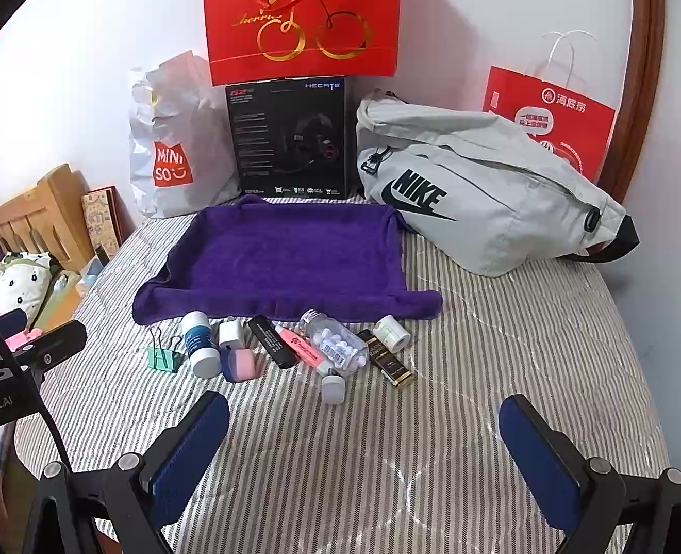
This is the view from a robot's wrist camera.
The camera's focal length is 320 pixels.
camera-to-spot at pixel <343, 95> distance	454 mm
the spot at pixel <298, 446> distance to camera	262 mm
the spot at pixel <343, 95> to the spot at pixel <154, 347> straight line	454 mm
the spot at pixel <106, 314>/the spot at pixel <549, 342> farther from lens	The spot at pixel <106, 314>
